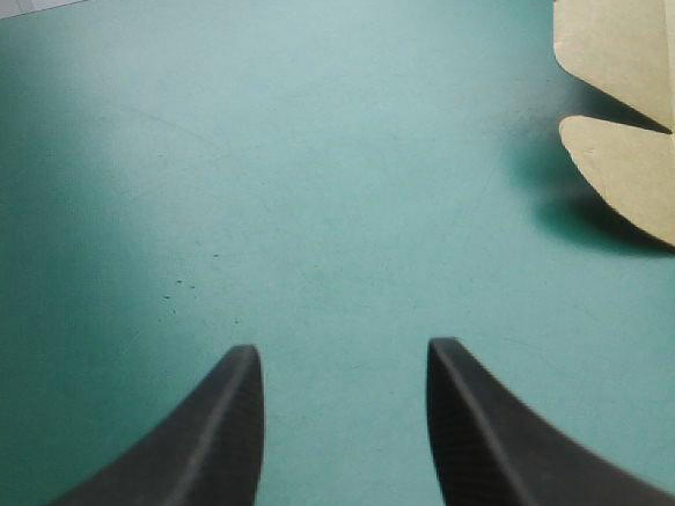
How far does the spot at pixel <184, 83> lie from the point of view of this shot? A rough figure will do.
The camera is 518 millimetres from the spot at pixel <184, 83>.

What is the depth value of the spot at pixel <107, 104>? A rough figure will do.
Around 499 millimetres.

Given 500 millimetres, is the spot at pixel <602, 367> nearer the camera than that? (Y/N)
Y

The spot at pixel <53, 134> and the spot at pixel <93, 23>: which of them is farther from the lens?
Looks like the spot at pixel <93, 23>.

The spot at pixel <337, 334> and the spot at pixel <228, 464>: which is further from the camera?
The spot at pixel <337, 334> lies farther out.

